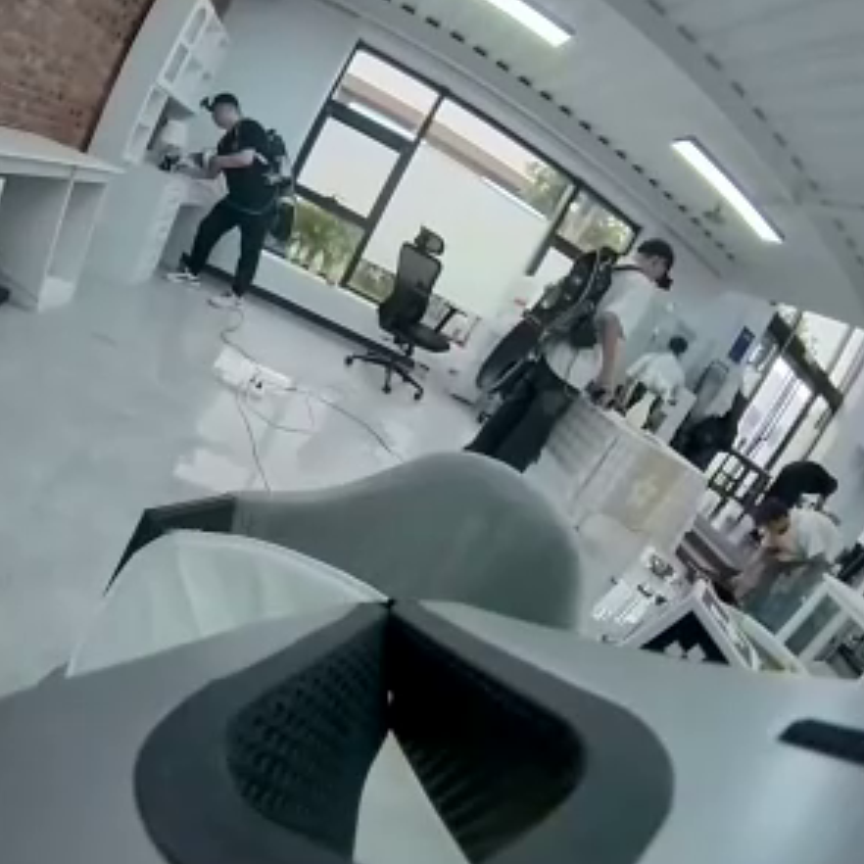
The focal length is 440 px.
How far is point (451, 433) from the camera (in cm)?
308.5
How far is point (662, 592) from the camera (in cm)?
235.8
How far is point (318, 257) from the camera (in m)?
4.010
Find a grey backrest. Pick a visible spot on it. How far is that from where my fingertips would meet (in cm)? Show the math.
Where the fingertips would meet: pixel (410, 602), depth ≈ 11.0 cm
Grey backrest: pixel (454, 527), depth ≈ 55.2 cm
Ahead = object depth - fingertip depth = 55.2 - 11.0 = 44.2 cm
Right of the fingertips ≈ 8.7 cm
Down from the fingertips ≈ 11.2 cm
Total distance = √(ahead² + right² + down²) = √(44.2² + 8.7² + 11.2²) = 46.4 cm
